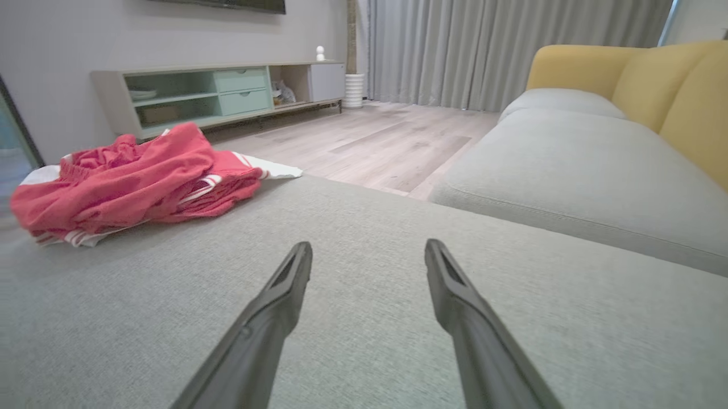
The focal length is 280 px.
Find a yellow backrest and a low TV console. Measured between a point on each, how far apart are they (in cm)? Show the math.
Yellow backrest: at (656, 71), depth ≈ 123.9 cm
Low TV console: at (211, 95), depth ≈ 185.0 cm
Offset in the image plane ≈ 239.7 cm
Depth offset = 185.0 − 123.9 = 61.1 cm
Straight-line distance = √(offset in the image plane² + depth offset²) = √(239.7² + 61.1²) = 247.4 cm
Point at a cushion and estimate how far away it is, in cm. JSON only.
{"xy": [575, 174], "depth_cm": 52.9}
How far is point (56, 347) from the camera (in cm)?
20.1
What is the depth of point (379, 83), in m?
3.683
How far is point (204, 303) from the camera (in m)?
0.229
